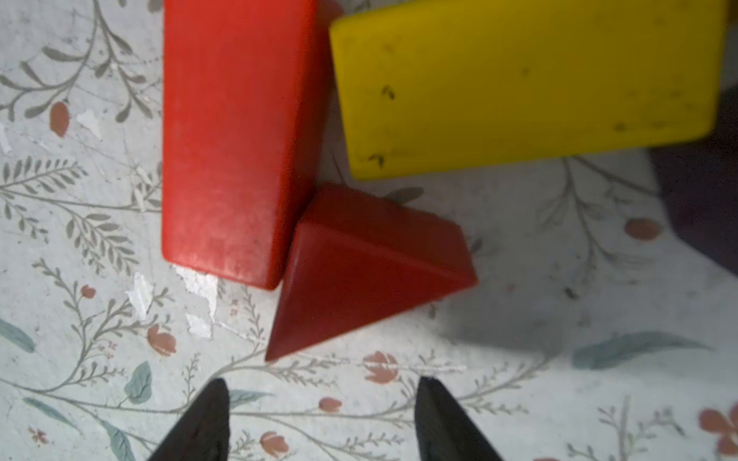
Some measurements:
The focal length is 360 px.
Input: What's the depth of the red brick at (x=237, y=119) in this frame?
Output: 6.8 centimeters
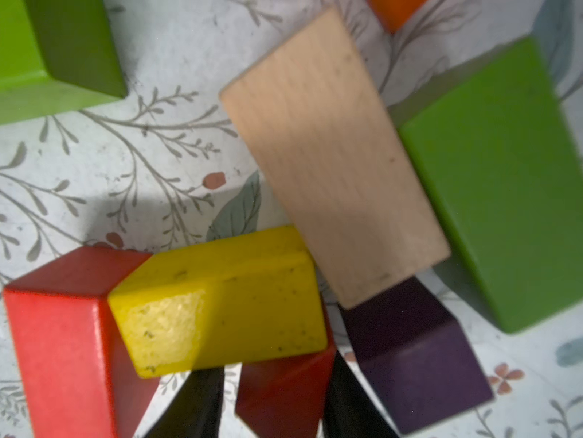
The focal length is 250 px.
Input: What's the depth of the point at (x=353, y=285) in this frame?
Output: 6.5 centimeters
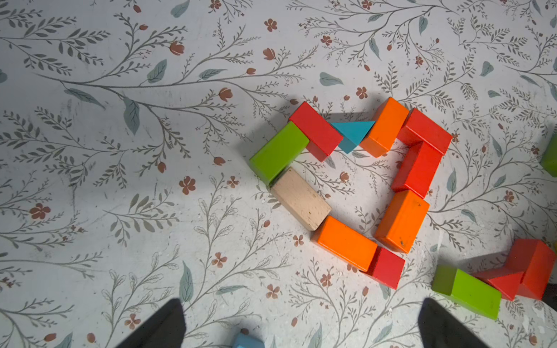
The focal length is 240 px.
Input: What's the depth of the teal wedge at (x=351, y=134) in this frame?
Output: 26.4 centimeters
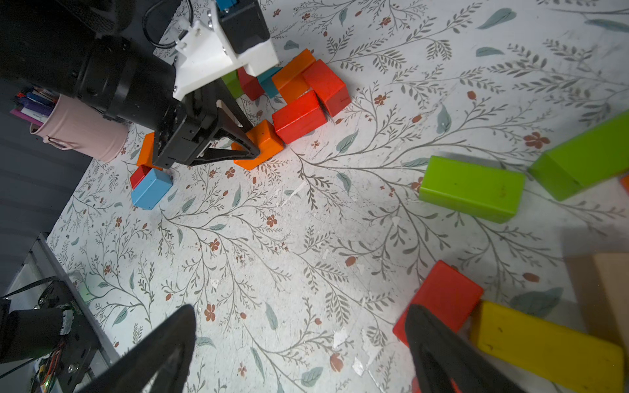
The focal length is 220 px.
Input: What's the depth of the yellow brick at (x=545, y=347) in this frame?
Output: 13.3 centimeters
